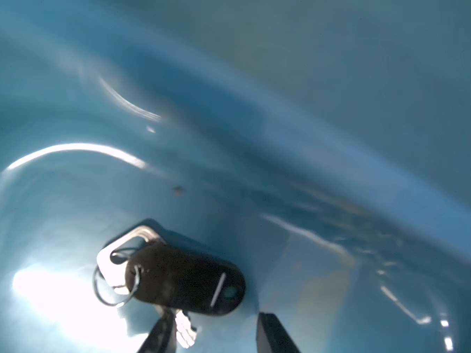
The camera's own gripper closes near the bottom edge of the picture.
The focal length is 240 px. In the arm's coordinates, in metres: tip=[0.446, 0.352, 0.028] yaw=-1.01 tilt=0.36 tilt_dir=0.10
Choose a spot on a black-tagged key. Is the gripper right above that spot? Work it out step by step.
Black-tagged key: at (185, 281)
Spot straight below the gripper: (218, 322)
Offset right in the picture ≈ -0.014 m
Offset up in the picture ≈ 0.022 m
Picture right, in the arm's axes = (cos(yaw), sin(yaw)) = (cos(-1.01), sin(-1.01)) = (0.532, -0.847)
Picture up, in the arm's axes = (-sin(yaw), cos(yaw)) = (0.847, 0.532)
Move = offset right × picture right + offset up × picture up = -0.014 × (0.532, -0.847) + 0.022 × (0.847, 0.532) = (0.011, 0.024) m
New position = tip + move = (0.446, 0.352) + (0.011, 0.024) = (0.457, 0.376) m
Distance to move = √(0.011² + 0.024²) = 0.026 m
Lined up (within 0.02 m)? 0.026 ≥ 0.02, so no
